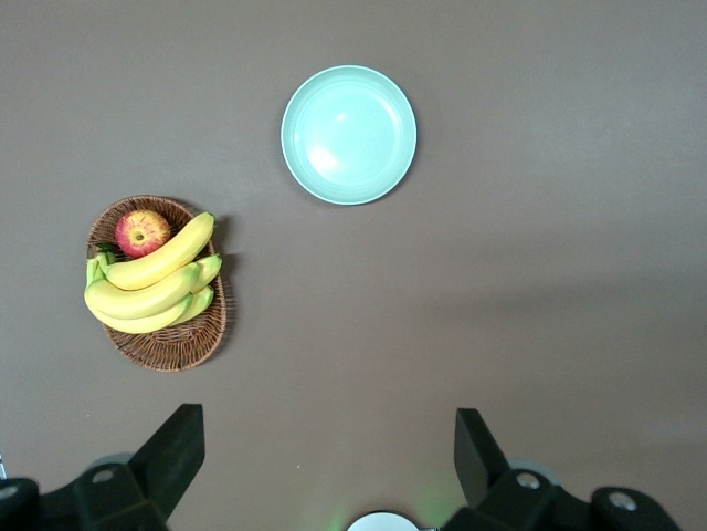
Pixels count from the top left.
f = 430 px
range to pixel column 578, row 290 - 0.676m
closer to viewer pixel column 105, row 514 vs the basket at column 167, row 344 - pixel column 105, row 514
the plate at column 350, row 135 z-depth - 0.647m
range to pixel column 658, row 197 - 0.651m
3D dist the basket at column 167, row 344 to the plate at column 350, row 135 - 0.448m
